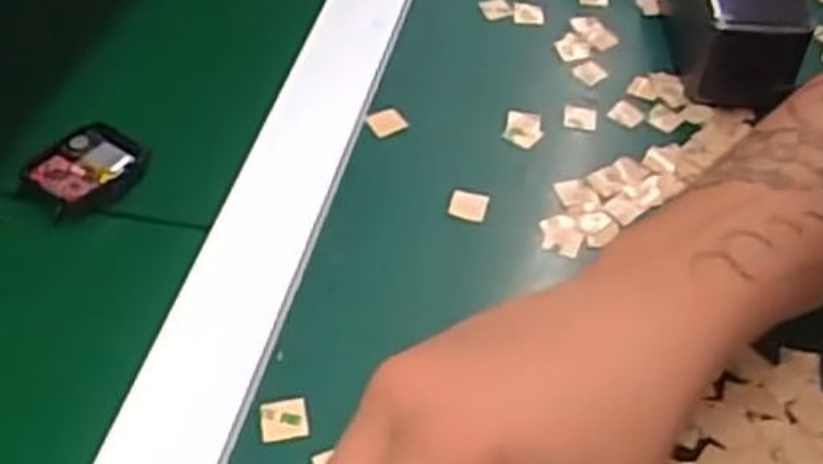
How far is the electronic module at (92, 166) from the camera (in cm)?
42.5
